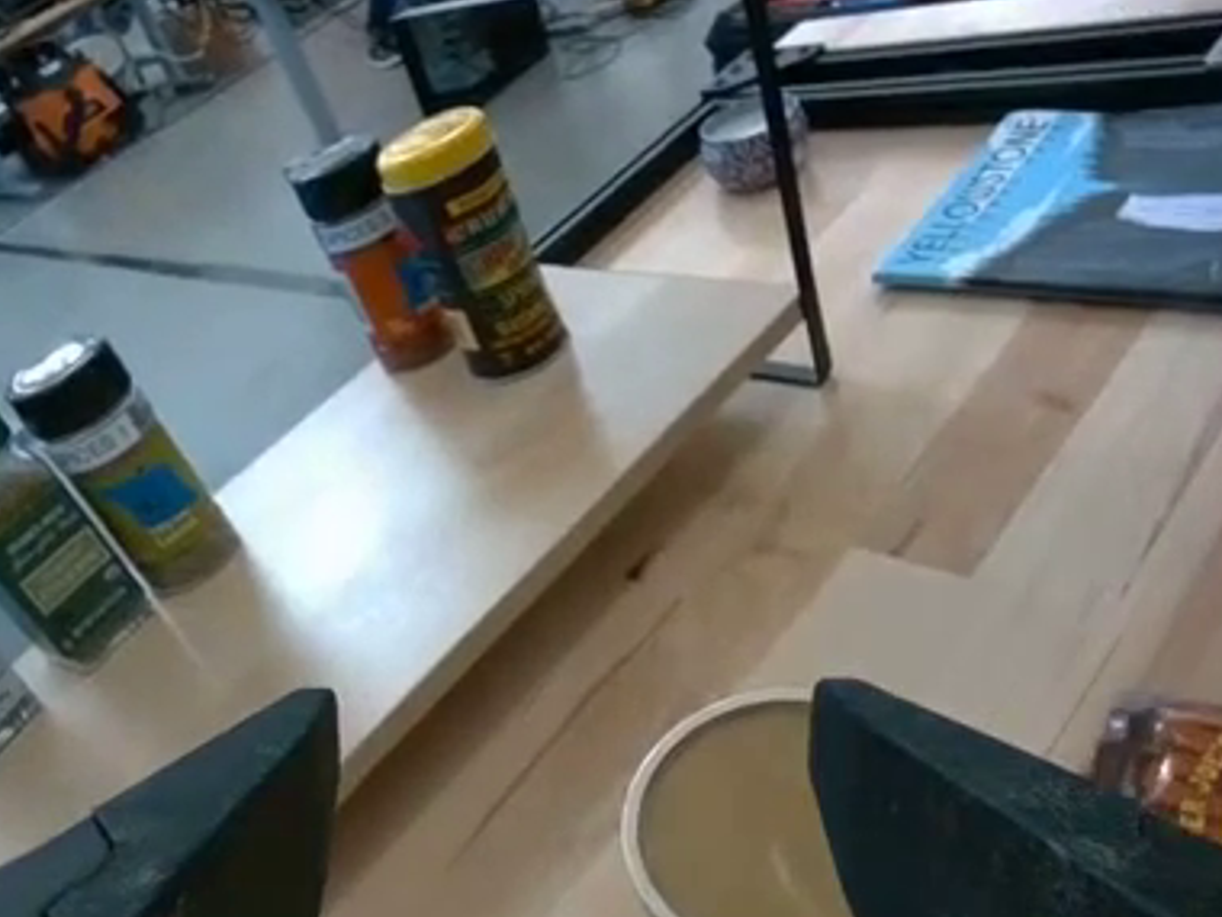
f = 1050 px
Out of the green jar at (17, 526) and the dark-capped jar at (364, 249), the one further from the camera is the dark-capped jar.
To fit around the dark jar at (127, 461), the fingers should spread 4 centimetres.
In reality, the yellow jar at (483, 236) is 4 centimetres wide.
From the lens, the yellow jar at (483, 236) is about 44 centimetres away.
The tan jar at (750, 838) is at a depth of 20 centimetres.
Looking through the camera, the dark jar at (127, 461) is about 41 centimetres away.
